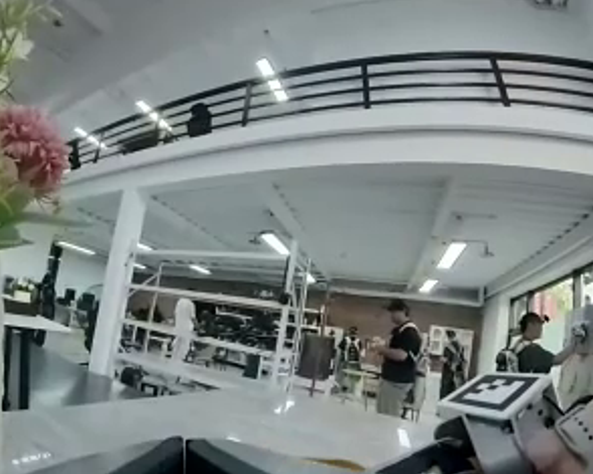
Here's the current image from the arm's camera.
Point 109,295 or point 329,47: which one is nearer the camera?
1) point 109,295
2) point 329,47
1

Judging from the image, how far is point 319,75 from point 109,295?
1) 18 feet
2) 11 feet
2

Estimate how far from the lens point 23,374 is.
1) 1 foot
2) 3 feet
2

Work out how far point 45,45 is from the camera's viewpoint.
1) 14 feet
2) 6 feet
1

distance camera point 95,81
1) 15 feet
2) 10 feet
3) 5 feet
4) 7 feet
1

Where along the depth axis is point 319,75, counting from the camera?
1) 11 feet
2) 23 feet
1

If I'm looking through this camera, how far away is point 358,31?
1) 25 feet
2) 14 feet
2

